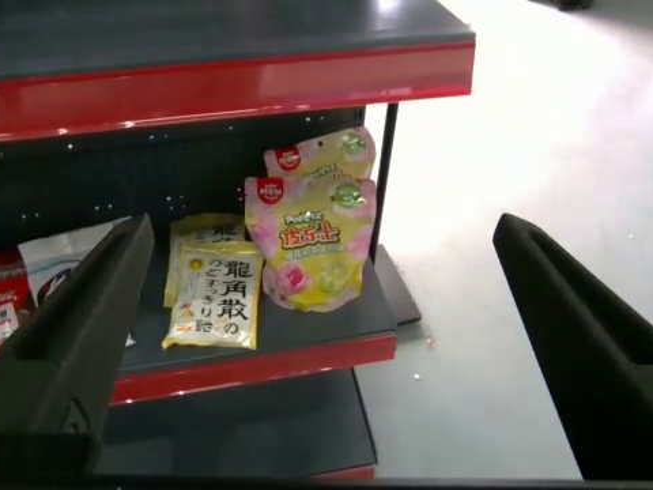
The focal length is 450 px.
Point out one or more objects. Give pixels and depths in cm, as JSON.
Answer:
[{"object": "pink-and-green bag", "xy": [309, 223], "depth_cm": 58.6}, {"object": "yellow-and-white sweet packet", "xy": [215, 294], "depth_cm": 65.2}]

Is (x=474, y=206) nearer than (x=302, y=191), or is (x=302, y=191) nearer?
(x=302, y=191)

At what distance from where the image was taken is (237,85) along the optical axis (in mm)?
314

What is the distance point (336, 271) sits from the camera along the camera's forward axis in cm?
63.1

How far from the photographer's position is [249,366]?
0.617 metres

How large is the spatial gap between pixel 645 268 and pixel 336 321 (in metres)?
1.327

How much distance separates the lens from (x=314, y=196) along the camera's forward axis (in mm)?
579

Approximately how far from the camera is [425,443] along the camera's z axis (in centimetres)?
114.5

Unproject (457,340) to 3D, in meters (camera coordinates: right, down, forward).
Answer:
(0.373, 0.274, 1.333)

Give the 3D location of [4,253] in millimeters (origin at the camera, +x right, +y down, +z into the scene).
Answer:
(-541, 15, 720)

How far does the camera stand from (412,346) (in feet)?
4.307

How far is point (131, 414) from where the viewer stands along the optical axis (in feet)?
3.152

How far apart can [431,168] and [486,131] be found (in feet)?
1.142

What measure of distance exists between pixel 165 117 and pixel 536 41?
2.633 m

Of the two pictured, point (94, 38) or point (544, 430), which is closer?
point (94, 38)

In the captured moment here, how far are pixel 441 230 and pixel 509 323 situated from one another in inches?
15.20

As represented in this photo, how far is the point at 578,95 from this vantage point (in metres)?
2.154

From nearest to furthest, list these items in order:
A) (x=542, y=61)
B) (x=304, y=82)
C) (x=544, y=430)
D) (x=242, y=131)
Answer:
(x=304, y=82) → (x=242, y=131) → (x=544, y=430) → (x=542, y=61)
